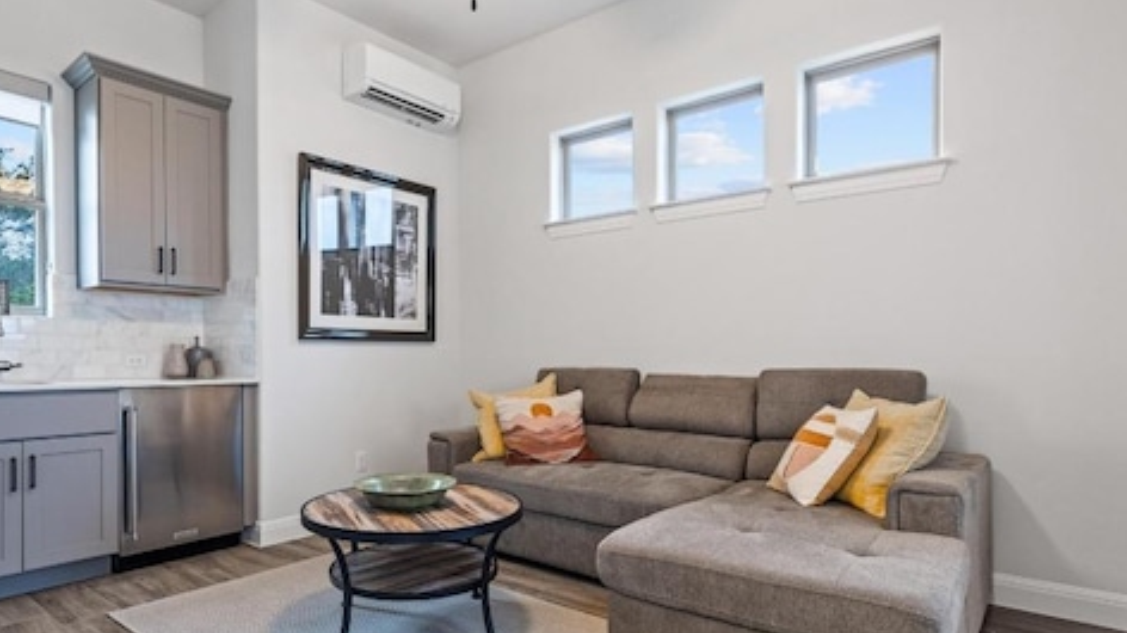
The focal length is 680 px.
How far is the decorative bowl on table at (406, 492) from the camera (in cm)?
243.4
